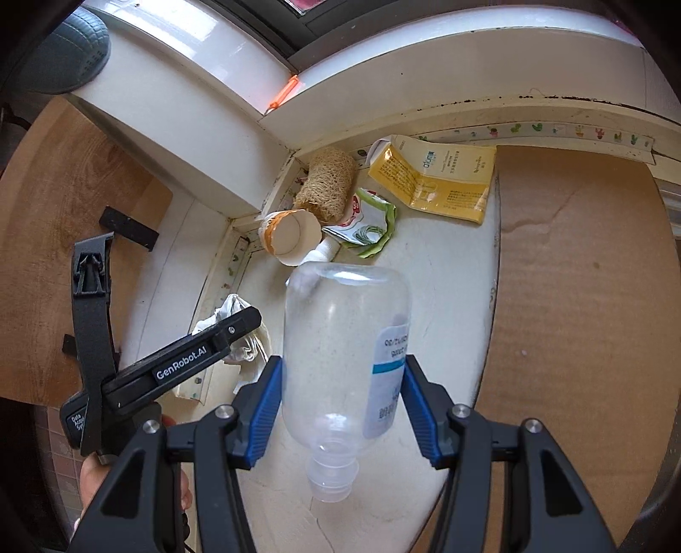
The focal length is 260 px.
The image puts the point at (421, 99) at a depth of 194mm.
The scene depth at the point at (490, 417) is 124mm.
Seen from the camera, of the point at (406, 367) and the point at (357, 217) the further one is the point at (357, 217).
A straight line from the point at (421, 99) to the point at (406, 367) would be 239mm long.
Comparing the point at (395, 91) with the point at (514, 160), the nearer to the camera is the point at (514, 160).
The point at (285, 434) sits 219mm from the camera.
